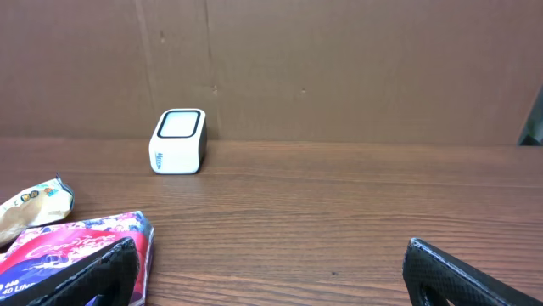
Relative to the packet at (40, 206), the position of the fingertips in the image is lower.
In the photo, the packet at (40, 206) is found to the left of the gripper.
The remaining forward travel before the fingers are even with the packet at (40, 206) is 22.8 centimeters.
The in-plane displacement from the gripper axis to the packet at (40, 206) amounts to 30.9 centimeters to the left and 14.8 centimeters down.
